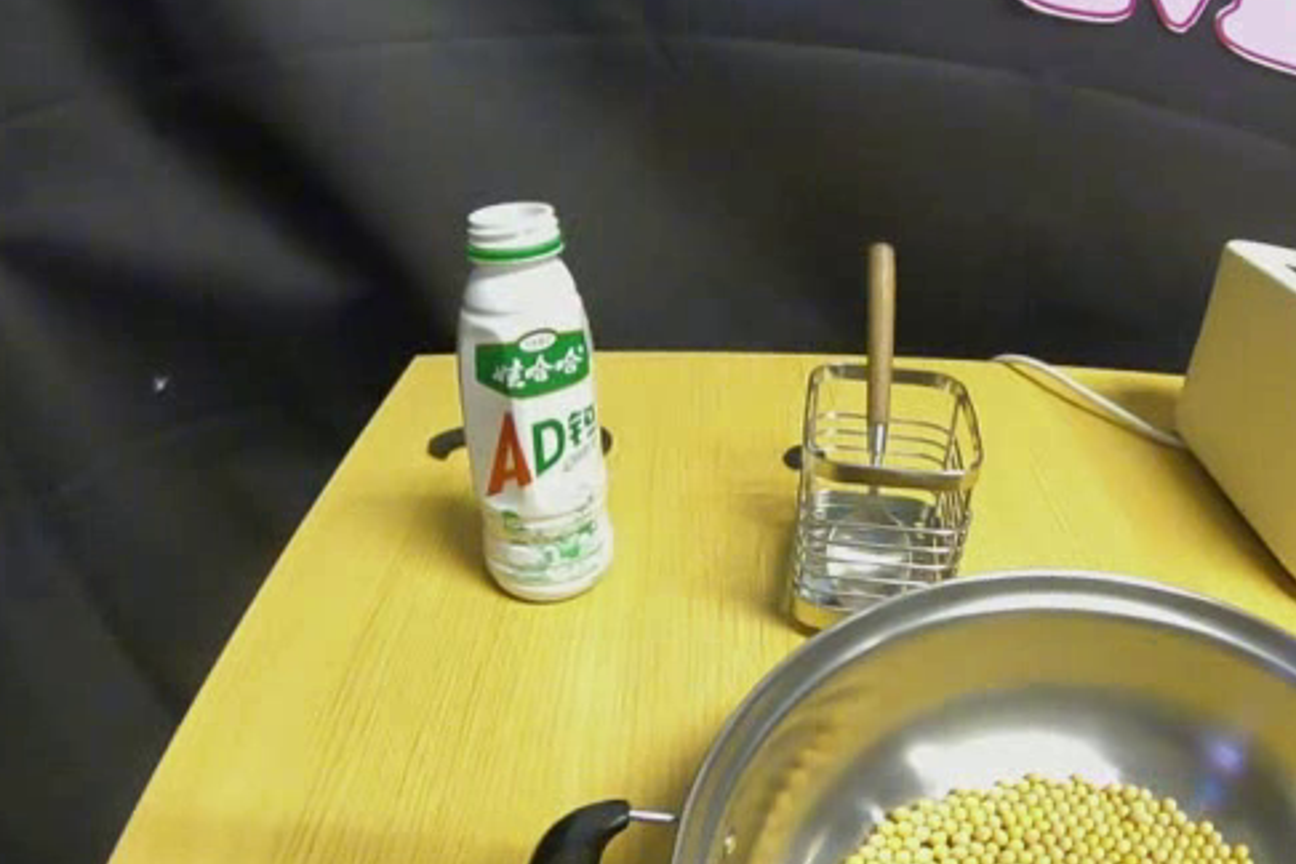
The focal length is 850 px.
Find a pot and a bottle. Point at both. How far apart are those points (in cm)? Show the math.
Pot: pixel (1073, 748), depth ~ 29.1 cm
Bottle: pixel (534, 406), depth ~ 33.4 cm
Difference across the image ~ 25.8 cm
Depth difference = 33.4 - 29.1 = 4.3 cm
Distance = sqrt(difference across the image**2 + depth difference**2) = sqrt(25.8**2 + 4.3**2) = 26.2 cm
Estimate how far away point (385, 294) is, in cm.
62.8
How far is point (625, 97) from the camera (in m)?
0.553
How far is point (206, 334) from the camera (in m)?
0.622
